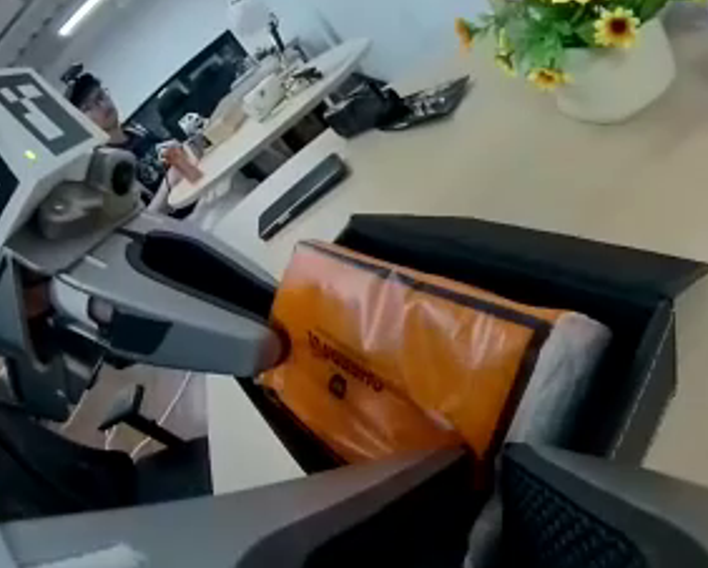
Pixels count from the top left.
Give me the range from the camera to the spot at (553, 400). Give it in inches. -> Approx. 4 inches
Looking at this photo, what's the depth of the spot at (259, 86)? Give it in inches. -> Approx. 51 inches
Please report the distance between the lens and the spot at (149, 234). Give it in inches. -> Approx. 8 inches
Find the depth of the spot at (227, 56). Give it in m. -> Approx. 4.18 metres
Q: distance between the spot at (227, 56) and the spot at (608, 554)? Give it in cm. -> Approx. 516 centimetres
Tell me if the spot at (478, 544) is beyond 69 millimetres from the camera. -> Yes
